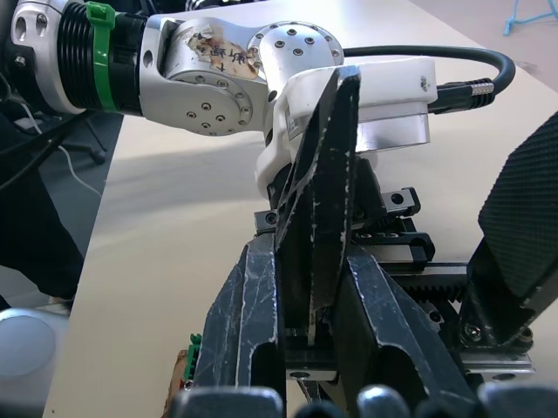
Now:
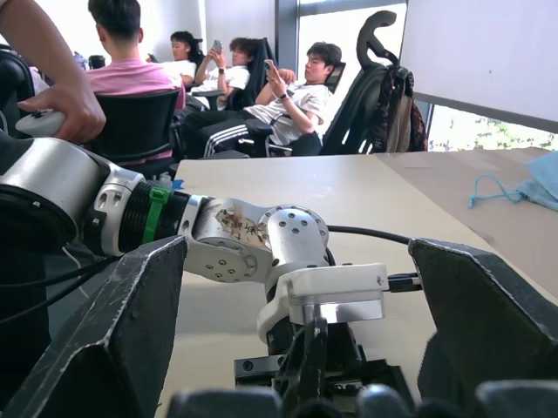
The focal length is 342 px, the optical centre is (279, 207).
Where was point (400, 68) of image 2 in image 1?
out of view
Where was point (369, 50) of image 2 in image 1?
out of view
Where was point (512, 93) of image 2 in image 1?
out of view
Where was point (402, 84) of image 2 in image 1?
out of view
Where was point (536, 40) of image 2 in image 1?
out of view
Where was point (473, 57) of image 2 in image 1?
out of view
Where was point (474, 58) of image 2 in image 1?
out of view
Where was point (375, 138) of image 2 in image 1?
out of view
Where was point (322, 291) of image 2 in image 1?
hidden
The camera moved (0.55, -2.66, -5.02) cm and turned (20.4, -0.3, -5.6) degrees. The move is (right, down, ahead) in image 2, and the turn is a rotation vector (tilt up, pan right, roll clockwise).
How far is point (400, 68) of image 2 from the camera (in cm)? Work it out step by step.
Same point in image 1: out of view, so can't triangulate
Estimated depth: about 93.0 cm
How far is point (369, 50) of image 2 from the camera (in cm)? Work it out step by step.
Same point in image 1: out of view, so can't triangulate
Estimated depth: about 96.3 cm
